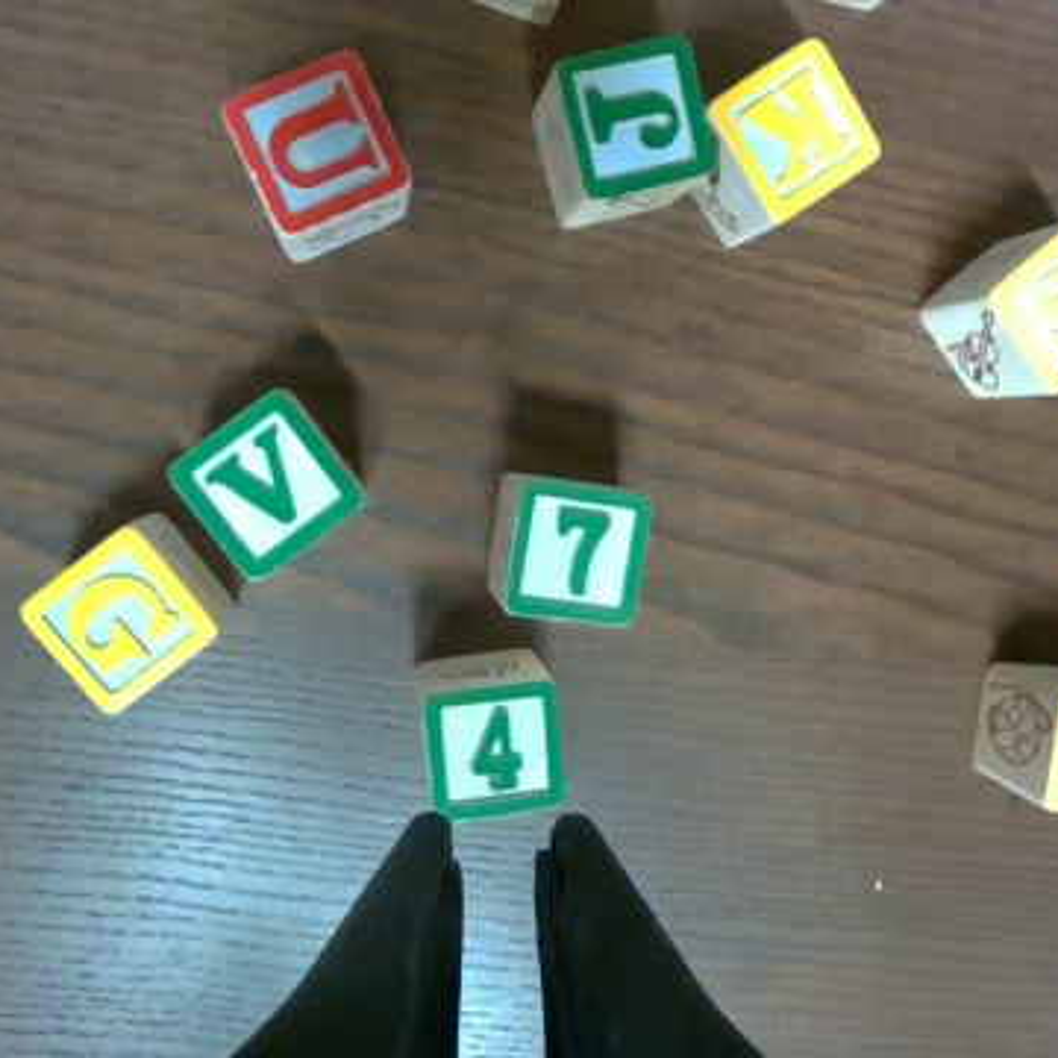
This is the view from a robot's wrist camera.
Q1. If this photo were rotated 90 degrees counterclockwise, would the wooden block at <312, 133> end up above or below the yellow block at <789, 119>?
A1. below

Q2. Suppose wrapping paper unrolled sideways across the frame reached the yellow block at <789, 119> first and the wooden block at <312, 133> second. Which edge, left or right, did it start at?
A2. right

